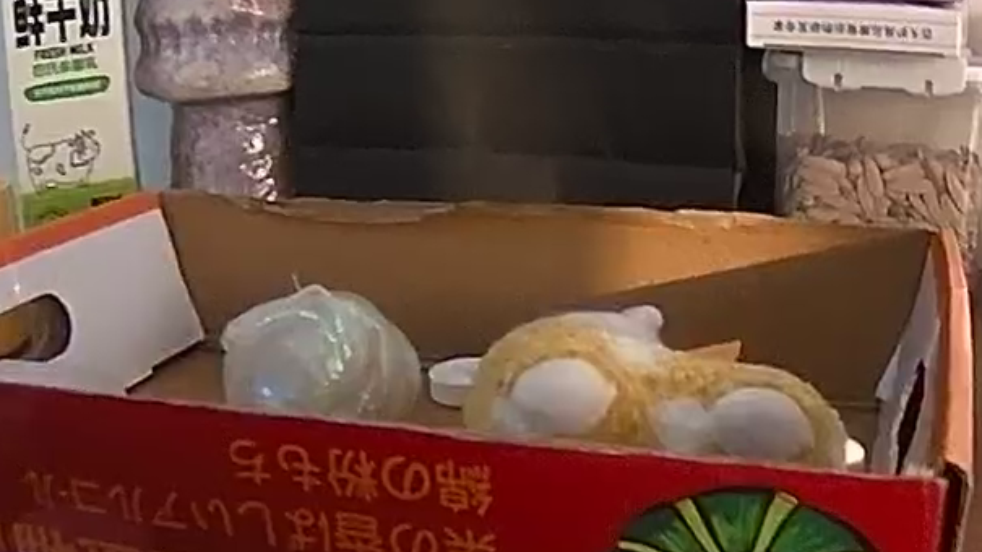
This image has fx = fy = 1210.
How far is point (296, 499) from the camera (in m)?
0.246
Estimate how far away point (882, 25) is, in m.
0.506
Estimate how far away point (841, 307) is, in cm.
43.4
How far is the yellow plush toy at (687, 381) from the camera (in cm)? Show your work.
Real size ≈ 9.1 cm
Edge pixels: (481, 362), (821, 394)
Apparent size = √((821 - 481)² + (394 - 362)²) = 342 px
Depth = focal length · real size / apparent size = 1210 · 9.1 / 342 = 32.2 cm
